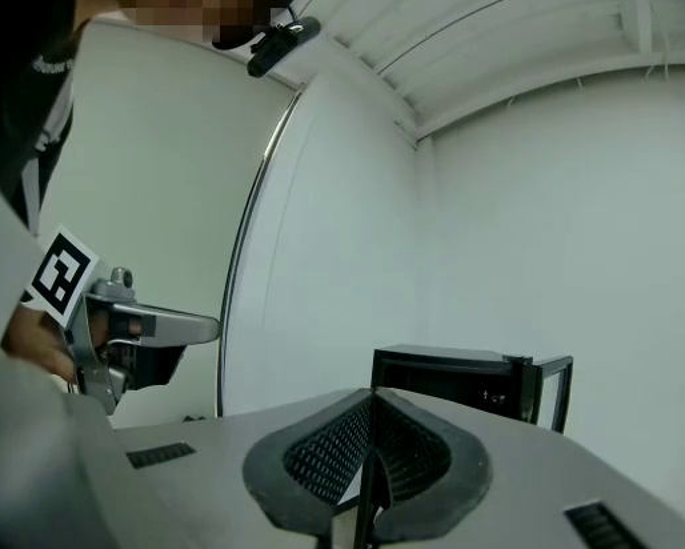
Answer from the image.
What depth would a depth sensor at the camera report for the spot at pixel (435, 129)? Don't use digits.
one hundred forty centimetres
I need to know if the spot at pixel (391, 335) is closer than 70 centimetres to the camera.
no
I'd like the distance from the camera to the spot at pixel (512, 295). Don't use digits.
eighty-four centimetres
